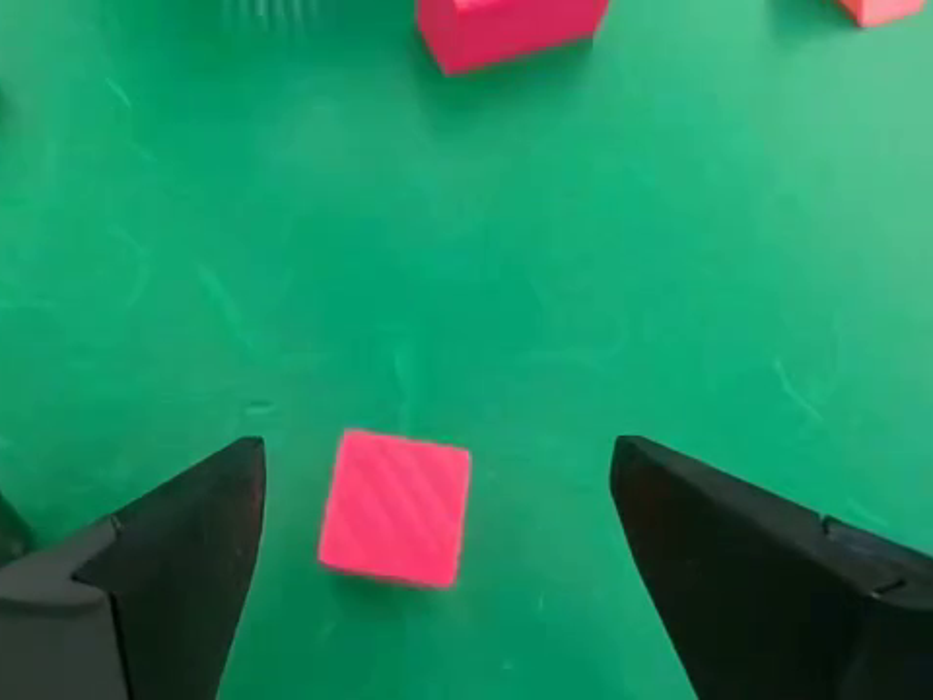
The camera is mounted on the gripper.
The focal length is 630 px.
Aligning with the pink-red cube. Lateral correction? Vertical correction? (Unit: cm) left: 0.7 and down: 1.7
How far ahead along the tool axis is the pink-red cube from the TCP? (Unit: cm) 1.1
